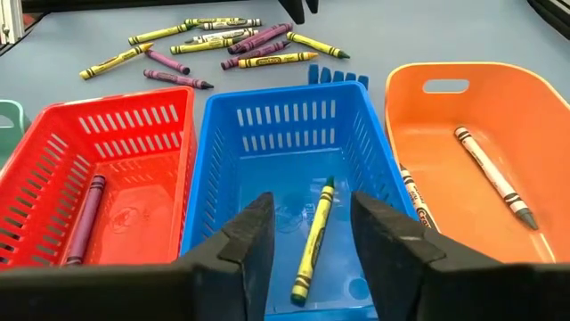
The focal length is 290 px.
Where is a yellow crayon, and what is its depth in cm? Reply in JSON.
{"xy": [299, 292], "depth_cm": 16.5}
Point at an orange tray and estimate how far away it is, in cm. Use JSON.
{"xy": [509, 107], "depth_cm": 21.0}
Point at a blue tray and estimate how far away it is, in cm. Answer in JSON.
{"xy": [288, 136], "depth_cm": 23.3}
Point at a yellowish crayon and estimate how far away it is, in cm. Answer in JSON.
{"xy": [294, 37], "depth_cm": 35.7}
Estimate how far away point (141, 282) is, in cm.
3.5
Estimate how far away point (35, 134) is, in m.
0.197
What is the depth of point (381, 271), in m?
0.080
